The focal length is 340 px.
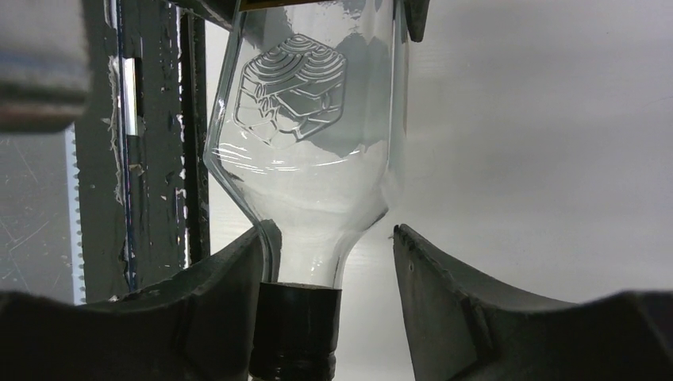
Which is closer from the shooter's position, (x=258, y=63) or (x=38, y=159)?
(x=258, y=63)

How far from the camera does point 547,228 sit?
0.810 ft

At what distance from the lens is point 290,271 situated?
0.117 meters

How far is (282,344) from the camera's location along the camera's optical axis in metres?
0.104

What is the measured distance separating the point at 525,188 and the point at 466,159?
1.85 inches

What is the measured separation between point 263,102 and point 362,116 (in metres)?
0.034

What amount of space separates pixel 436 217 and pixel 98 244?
30.9cm

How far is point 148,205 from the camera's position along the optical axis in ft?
1.023

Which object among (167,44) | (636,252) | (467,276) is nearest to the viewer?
(467,276)

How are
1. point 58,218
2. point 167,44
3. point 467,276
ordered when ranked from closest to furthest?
1. point 467,276
2. point 167,44
3. point 58,218

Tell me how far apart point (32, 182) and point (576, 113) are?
47.9 cm

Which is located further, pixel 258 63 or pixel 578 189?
pixel 578 189

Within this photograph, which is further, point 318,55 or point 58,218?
point 58,218

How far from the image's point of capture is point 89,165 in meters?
0.320

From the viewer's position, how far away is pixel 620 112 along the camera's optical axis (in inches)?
9.21

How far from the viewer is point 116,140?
313mm

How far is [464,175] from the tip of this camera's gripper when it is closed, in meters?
0.149

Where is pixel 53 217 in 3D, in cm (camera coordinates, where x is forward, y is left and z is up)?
(33.2, 27.5, -2.5)

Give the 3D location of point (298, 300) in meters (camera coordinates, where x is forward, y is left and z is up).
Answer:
(0.106, 0.011, -0.033)

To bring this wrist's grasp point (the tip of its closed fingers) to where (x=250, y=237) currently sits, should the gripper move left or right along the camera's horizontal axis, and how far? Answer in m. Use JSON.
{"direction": "left", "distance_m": 0.028}

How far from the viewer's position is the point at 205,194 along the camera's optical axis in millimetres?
303

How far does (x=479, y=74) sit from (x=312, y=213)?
198 millimetres

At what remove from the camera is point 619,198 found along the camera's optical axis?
0.237 m

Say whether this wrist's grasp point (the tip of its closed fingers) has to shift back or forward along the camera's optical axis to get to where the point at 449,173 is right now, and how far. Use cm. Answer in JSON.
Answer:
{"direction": "forward", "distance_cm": 10.9}

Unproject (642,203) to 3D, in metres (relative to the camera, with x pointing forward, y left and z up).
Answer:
(0.234, -0.212, -0.008)

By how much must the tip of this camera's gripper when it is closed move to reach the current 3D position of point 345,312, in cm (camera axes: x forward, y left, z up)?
(13.2, -1.0, -8.2)

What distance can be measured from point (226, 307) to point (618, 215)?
0.891 ft
